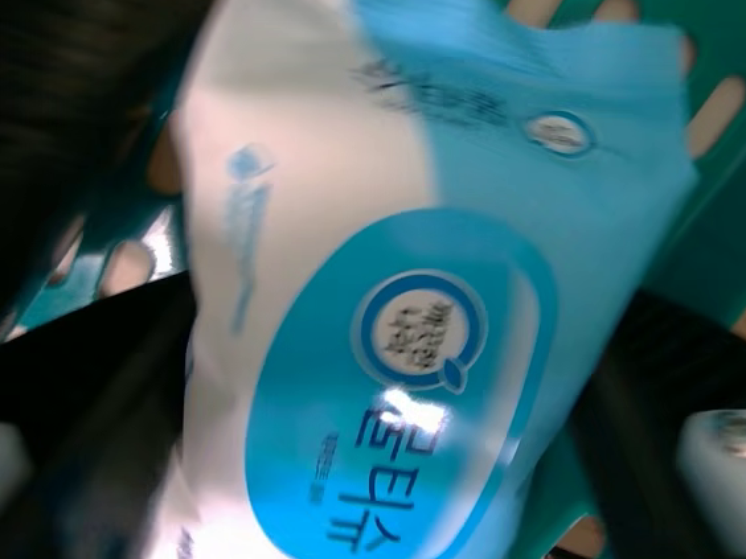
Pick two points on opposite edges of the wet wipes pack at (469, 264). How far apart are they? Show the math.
True size ≈ 7.4 cm
Edges: (190, 243), (640, 277)
Size in pixels = √((640 - 190)² + (277 - 243)²) = 451 px
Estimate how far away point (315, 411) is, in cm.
8.4
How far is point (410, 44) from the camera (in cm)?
8.6
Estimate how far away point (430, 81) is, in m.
0.083
